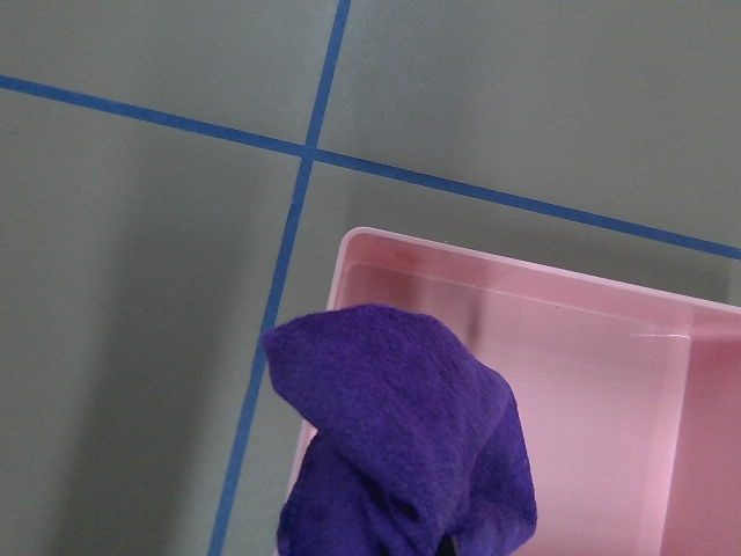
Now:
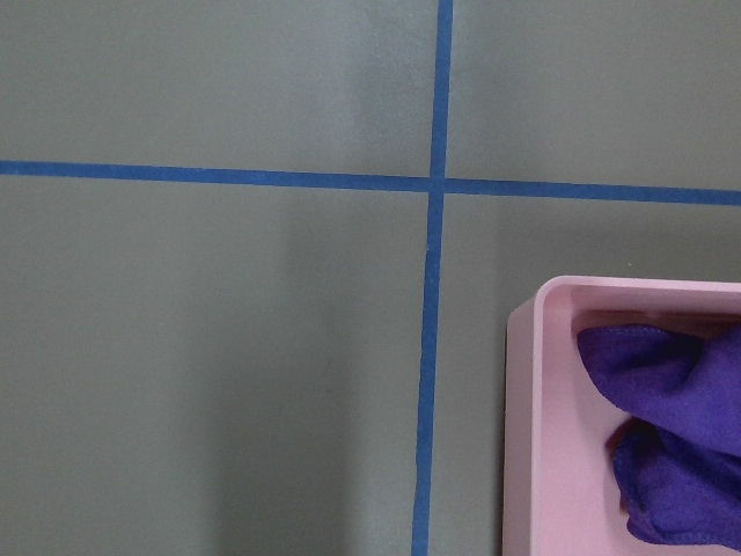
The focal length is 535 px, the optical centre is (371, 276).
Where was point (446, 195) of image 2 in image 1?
[315, 162]
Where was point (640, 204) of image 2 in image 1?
[463, 198]
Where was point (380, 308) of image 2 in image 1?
[244, 243]
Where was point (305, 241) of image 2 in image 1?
[191, 177]
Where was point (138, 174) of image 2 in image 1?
[55, 94]
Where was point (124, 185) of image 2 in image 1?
[41, 101]
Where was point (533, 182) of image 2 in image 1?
[385, 165]
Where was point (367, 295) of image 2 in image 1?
[236, 231]
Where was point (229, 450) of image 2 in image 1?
[97, 337]
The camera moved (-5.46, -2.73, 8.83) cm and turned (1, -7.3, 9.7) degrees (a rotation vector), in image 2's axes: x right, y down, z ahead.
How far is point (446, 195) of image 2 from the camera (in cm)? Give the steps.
In image 1: (315, 162)
Lens distortion: small
With the camera's turn undone = (315, 162) rotated by (-1, 7.3, -9.7) degrees = (366, 178)
Shift in x = 366 − 446 = -80 px
Pixels from centre = 366 − 371 = -5 px
Depth = (focal length × move right − pixels from centre × move ahead) ÷ shift = (535 × (-5.46) − (-5) × 8.83) ÷ (-80) = (-2921.1 − (-44.15)) ÷ (-80) = -2876.95 ÷ (-80) = 36.0 cm
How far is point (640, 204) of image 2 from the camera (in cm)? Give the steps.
In image 1: (463, 198)
Lens distortion: small
With the camera's turn undone = (463, 198) rotated by (-1, 7.3, -9.7) degrees = (520, 185)
Shift in x = 520 − 640 = -120 px
Pixels from centre = 520 − 371 = 149 px
Depth = (focal length × move right − pixels from centre × move ahead) ÷ shift = (535 × (-5.46) − 149 × 8.83) ÷ (-120) = (-2921.1 − 1315.67) ÷ (-120) = -4236.77 ÷ (-120) = 35.3 cm
